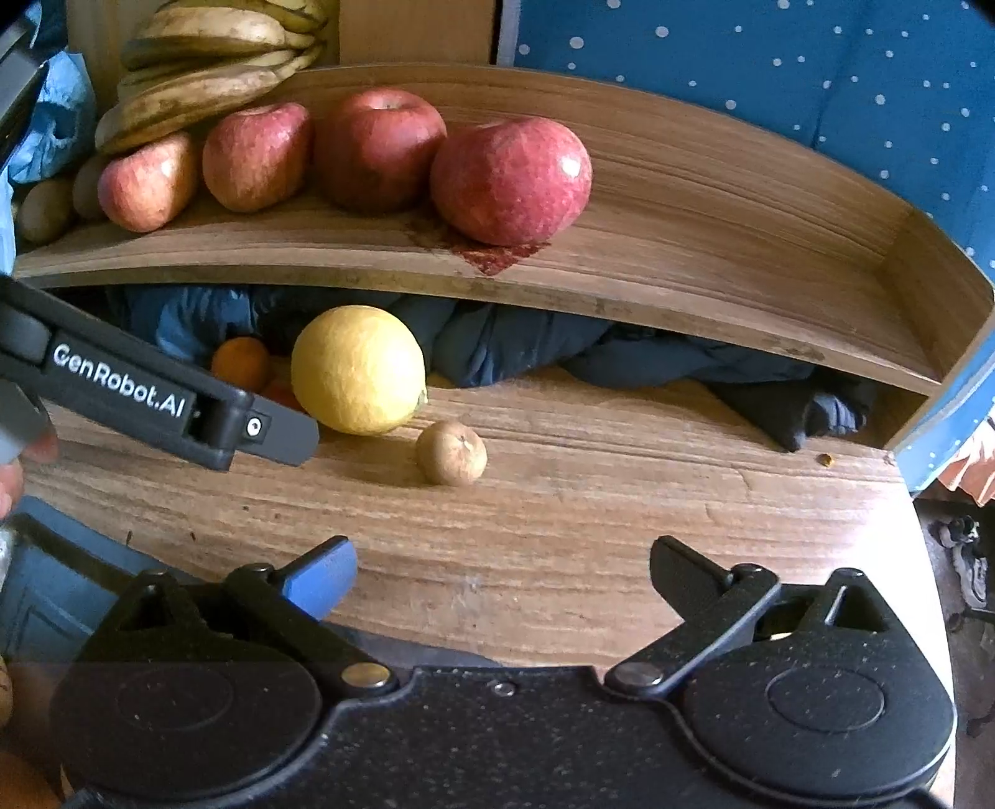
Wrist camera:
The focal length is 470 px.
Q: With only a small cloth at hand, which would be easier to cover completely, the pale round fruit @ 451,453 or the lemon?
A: The pale round fruit.
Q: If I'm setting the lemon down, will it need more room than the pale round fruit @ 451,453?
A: Yes.
